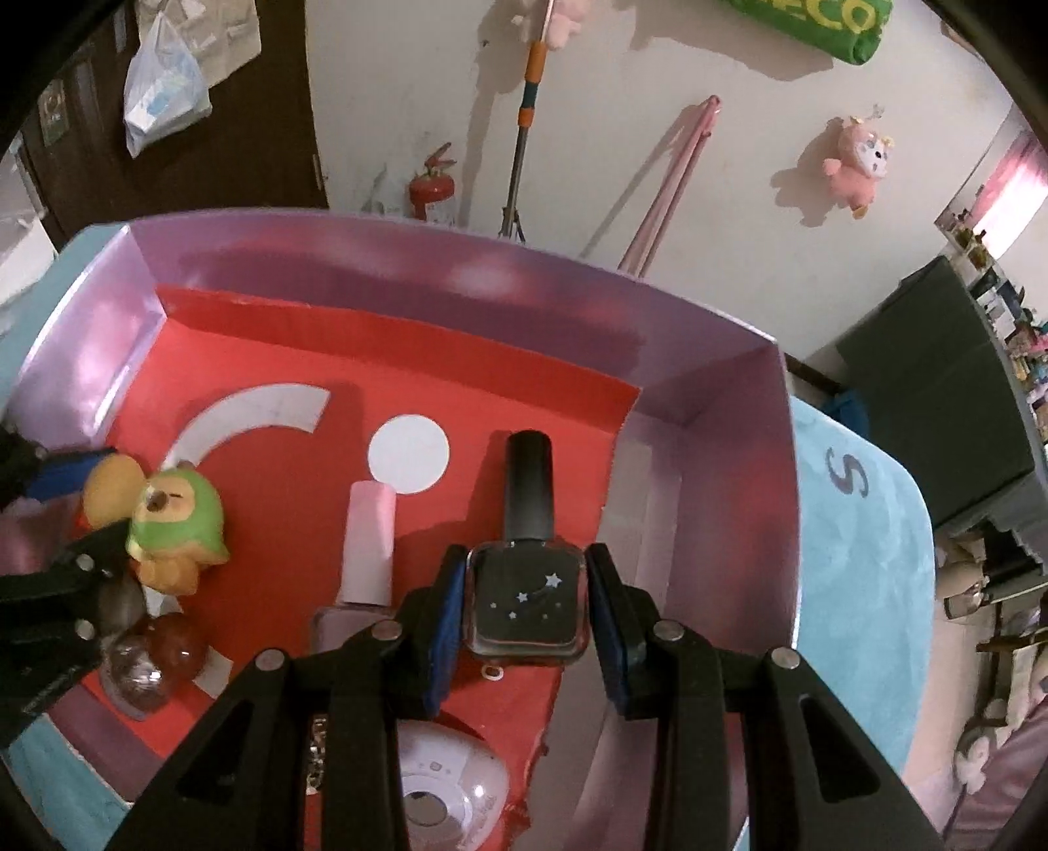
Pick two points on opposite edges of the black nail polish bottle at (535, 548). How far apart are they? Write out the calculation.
Actual size ≈ 2.9 cm
Edge pixels: (477, 547), (579, 549)
Size in the image = √((579 − 477)² + (549 − 547)²) = 102 px
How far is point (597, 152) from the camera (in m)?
0.78
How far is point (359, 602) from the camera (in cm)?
11.1
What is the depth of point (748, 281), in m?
0.97
